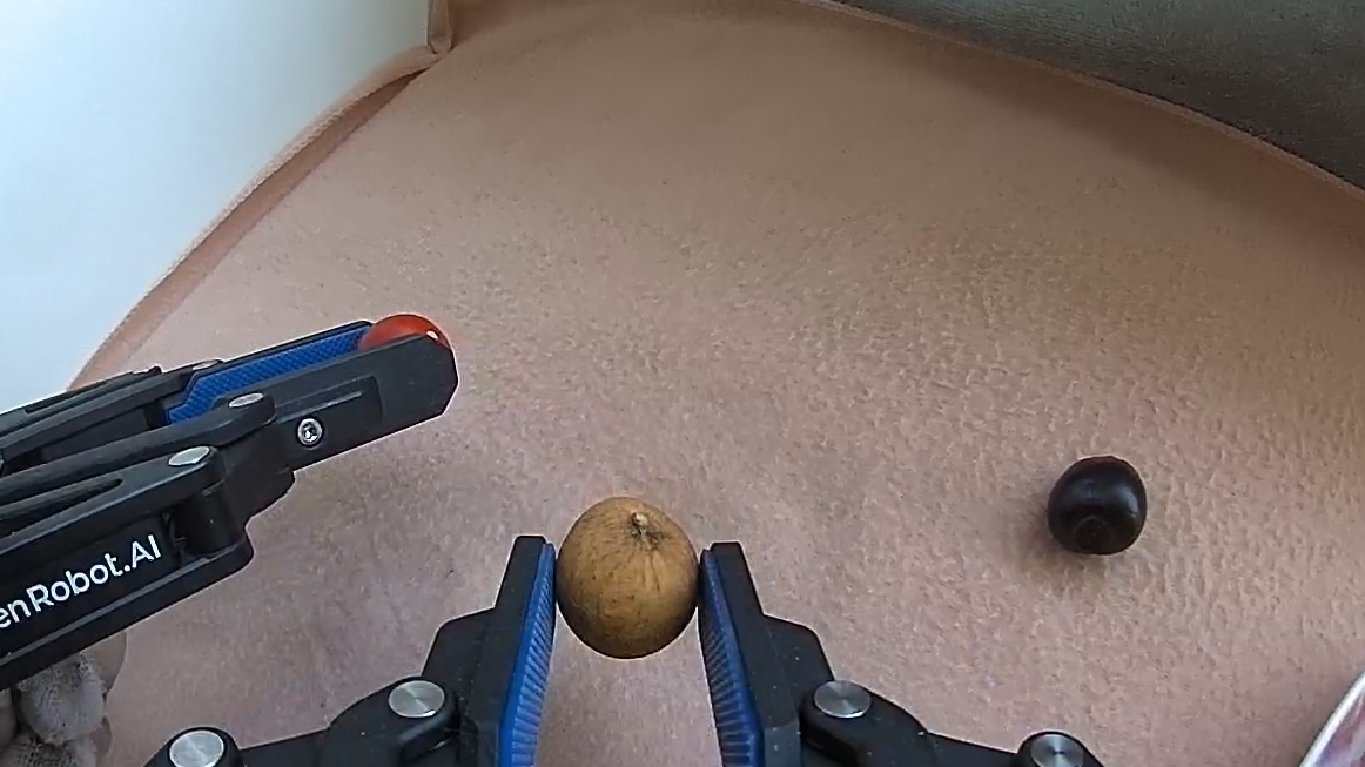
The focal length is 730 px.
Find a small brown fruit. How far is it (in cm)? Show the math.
Pixel: (629, 562)
Edge pixels: (626, 497), (626, 658)
Apparent span = 658 - 497 = 161 px
True span ≈ 2.6 cm
Depth = focal length × true span / apparent span = 730 × 2.6 / 161 = 11.8 cm
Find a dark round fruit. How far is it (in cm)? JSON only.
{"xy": [1098, 498], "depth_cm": 13.1}
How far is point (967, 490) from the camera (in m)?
0.158
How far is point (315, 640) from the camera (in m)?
0.173
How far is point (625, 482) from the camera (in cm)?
18.2
